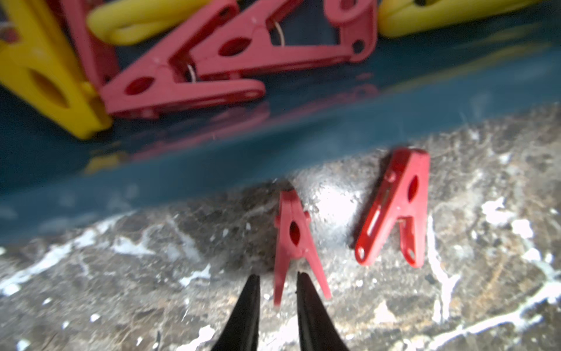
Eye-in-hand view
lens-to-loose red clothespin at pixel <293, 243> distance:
0.087 m
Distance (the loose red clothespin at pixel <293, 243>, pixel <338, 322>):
0.069 m
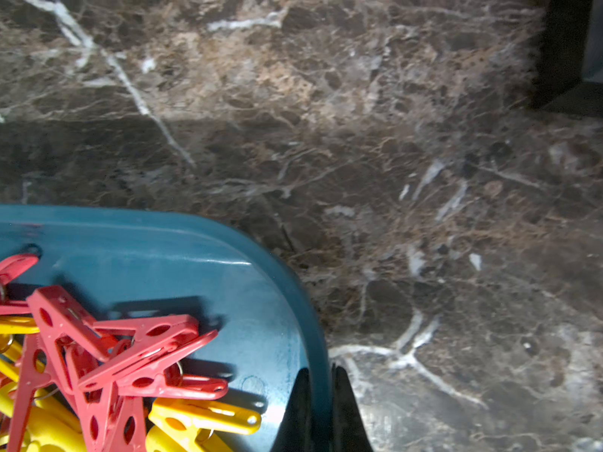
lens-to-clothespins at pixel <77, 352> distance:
0.134 m
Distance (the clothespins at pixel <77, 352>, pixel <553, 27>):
0.285 m
